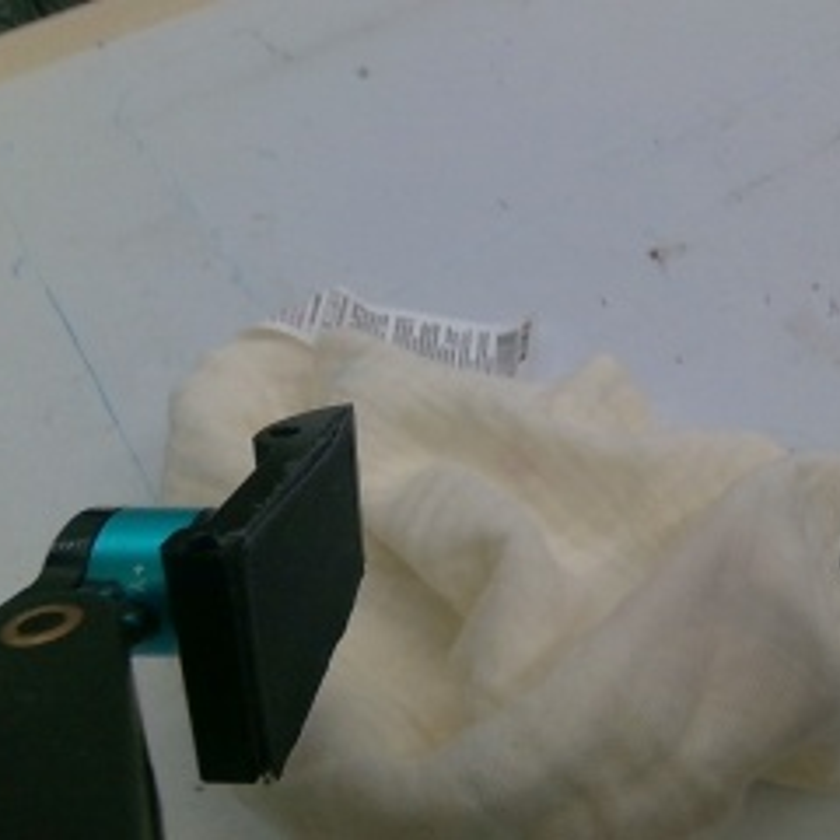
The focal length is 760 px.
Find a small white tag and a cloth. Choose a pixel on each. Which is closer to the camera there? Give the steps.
Small white tag: at (474, 344), depth ≈ 23.2 cm
Cloth: at (617, 656), depth ≈ 12.2 cm
Comparison: 12.2 < 23.2
Closer: cloth
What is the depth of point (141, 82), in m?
0.314
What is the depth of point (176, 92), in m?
0.309
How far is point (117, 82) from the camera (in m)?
0.315
